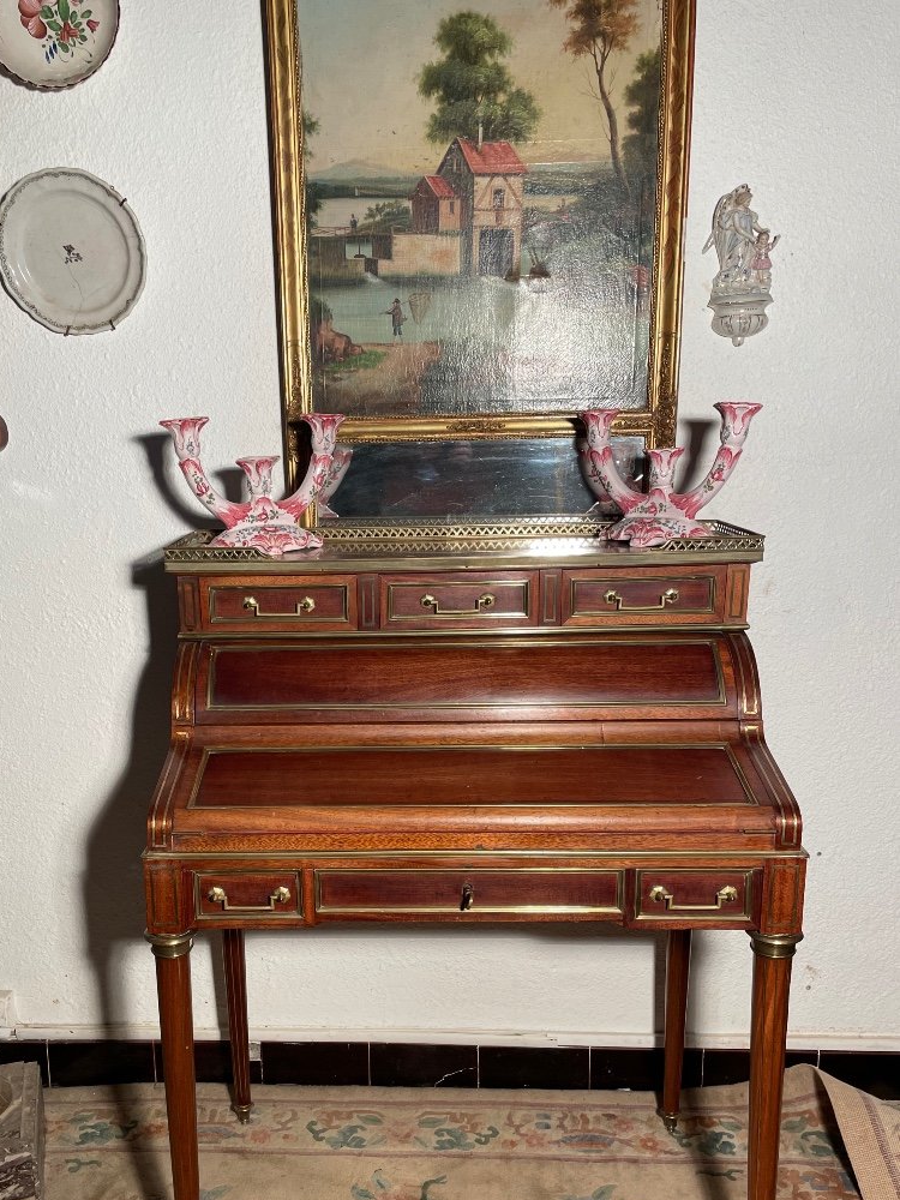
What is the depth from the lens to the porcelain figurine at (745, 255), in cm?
250.8
